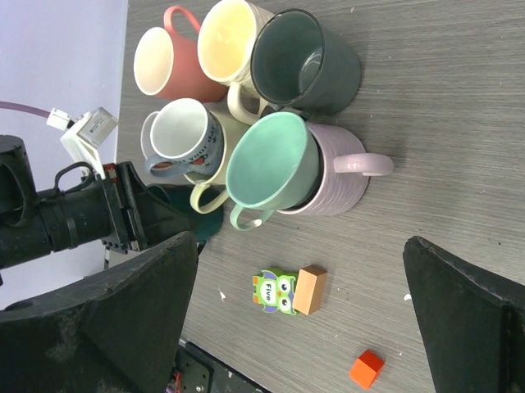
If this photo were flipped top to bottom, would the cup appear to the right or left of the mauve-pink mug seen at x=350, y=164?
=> Left.
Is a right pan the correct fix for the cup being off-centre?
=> No.
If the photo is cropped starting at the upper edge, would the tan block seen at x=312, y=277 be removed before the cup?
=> No.
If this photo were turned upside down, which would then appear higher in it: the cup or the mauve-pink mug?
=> The mauve-pink mug.
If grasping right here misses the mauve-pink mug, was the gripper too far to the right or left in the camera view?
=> Left.
